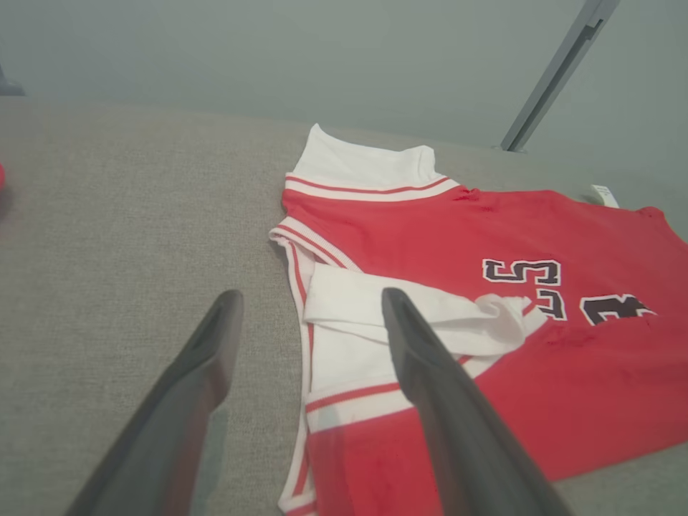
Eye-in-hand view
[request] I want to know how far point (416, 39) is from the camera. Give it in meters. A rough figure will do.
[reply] Depth: 0.63m.
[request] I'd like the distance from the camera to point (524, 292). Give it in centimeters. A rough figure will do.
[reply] Estimated at 26cm.
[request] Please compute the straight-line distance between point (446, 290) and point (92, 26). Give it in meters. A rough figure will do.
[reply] Approximately 0.67m.
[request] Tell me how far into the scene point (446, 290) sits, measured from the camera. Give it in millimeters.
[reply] 236mm.
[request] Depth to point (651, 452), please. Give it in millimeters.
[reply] Its depth is about 199mm.
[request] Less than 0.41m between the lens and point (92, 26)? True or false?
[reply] false
